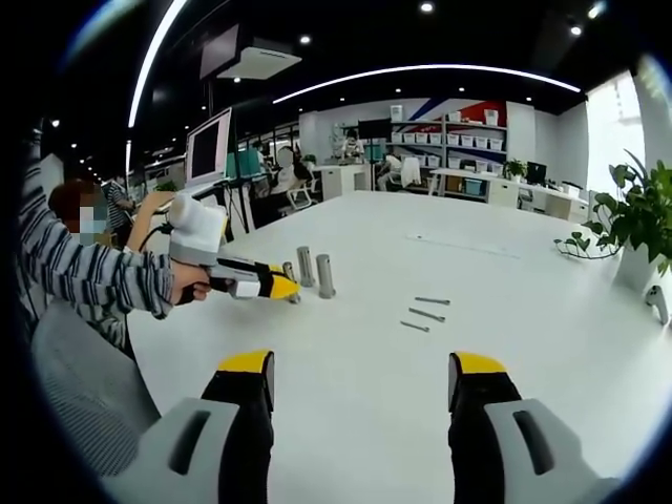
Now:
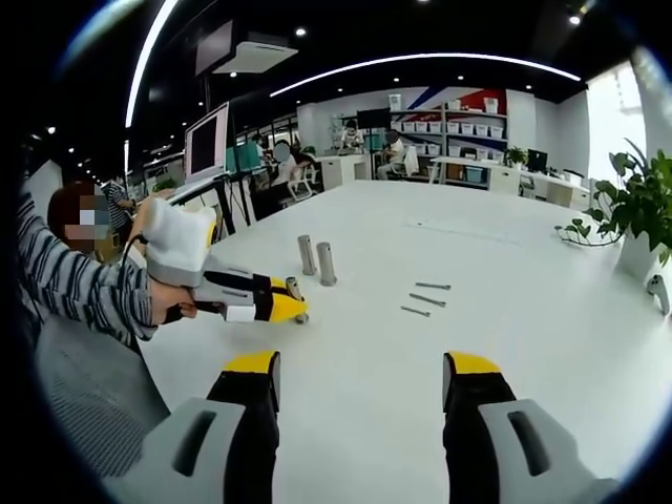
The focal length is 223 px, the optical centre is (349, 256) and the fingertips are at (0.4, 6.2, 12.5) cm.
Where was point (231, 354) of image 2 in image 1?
[225, 353]
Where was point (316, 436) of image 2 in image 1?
[311, 443]
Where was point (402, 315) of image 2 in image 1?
[401, 329]
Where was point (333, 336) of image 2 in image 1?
[330, 347]
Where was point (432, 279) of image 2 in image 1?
[431, 294]
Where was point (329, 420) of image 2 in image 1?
[324, 428]
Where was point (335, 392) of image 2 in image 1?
[331, 401]
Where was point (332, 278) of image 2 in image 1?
[330, 291]
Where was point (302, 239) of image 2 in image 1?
[302, 251]
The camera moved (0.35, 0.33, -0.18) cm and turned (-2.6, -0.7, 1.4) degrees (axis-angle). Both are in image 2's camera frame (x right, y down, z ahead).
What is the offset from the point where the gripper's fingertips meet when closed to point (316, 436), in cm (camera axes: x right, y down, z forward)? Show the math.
In image 1: (311, 443)
Lens distortion: too large to triangulate
Estimated depth ≈ 13.8 cm
Right of the camera ≈ -2.7 cm
Down from the camera ≈ 14.9 cm
From the fingertips = (right, down, depth) − fingertips = (-2.7, 14.9, 13.8) − (0.4, 6.2, 12.5) = (-3.1, 8.7, 1.3) cm
Between the fingers? no
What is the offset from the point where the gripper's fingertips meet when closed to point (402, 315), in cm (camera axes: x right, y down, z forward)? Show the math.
In image 1: (401, 329)
Lens distortion: small
Without the rotation = (401, 329) rotated by (2.6, 0.7, -1.4) degrees = (405, 317)
Disparity in x = 405 − 402 = 3 px, too small to triangulate
Estimated depth ≈ 26.3 cm
Right of the camera ≈ 6.6 cm
Down from the camera ≈ 7.2 cm
From the fingertips = (right, down, depth) − fingertips = (6.6, 7.2, 26.3) − (0.4, 6.2, 12.5) = (6.2, 1.0, 13.8) cm
Between the fingers? no
